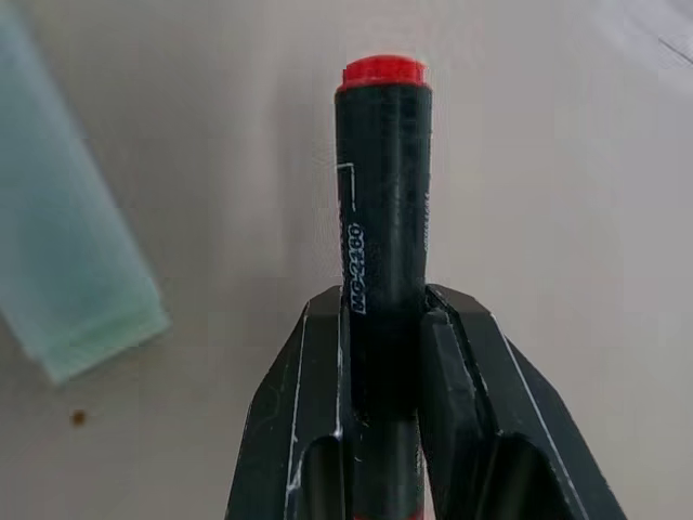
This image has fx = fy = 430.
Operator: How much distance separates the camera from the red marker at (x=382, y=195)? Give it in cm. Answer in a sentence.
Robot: Seen from the camera, the red marker at (x=382, y=195) lies at a depth of 7.7 cm.
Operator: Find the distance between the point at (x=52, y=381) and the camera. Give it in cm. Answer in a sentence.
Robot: The point at (x=52, y=381) lies at roughly 8.8 cm from the camera.
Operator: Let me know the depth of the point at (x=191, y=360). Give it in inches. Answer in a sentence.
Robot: In camera coordinates, the point at (x=191, y=360) has a depth of 3.8 in.
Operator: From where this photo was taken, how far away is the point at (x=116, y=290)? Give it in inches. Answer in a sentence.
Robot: Seen from the camera, the point at (x=116, y=290) lies at a depth of 3.8 in.
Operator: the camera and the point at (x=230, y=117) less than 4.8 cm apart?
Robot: No.
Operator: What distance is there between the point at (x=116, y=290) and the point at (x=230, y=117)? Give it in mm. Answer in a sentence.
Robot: The point at (x=230, y=117) lies at a distance from the point at (x=116, y=290) of about 53 mm.
